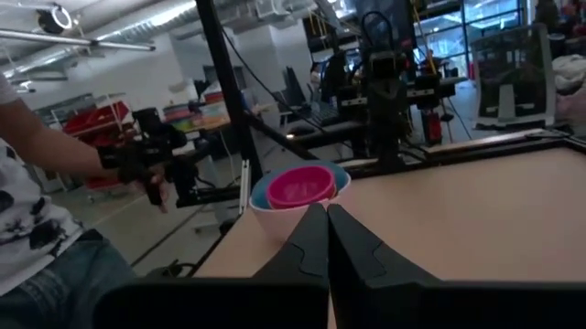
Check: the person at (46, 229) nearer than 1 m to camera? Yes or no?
Yes.
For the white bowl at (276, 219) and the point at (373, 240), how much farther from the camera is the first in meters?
0.392 m.
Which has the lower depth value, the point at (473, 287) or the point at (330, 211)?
The point at (473, 287).
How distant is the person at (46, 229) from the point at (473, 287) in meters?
0.637 m.
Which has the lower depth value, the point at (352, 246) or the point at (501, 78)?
The point at (352, 246).
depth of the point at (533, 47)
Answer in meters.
1.898 m.
